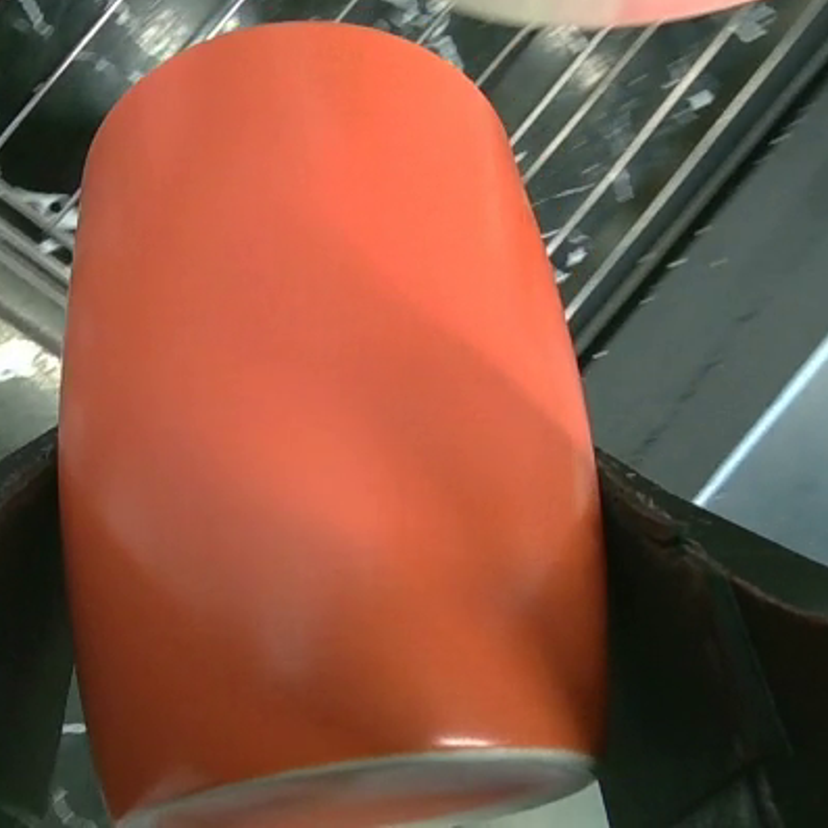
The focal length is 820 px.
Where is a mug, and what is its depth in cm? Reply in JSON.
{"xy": [330, 432], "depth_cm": 8.7}
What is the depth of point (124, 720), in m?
0.085
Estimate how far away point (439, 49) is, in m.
0.345
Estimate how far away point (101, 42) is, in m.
0.299
